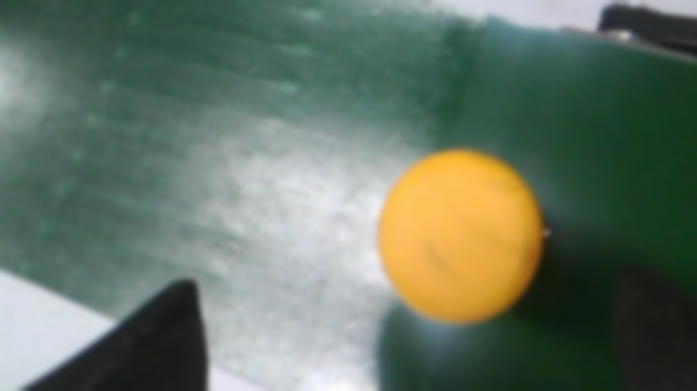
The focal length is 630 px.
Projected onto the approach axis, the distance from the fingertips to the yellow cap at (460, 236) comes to 3.5 centimetres.
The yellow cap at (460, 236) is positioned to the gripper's right.
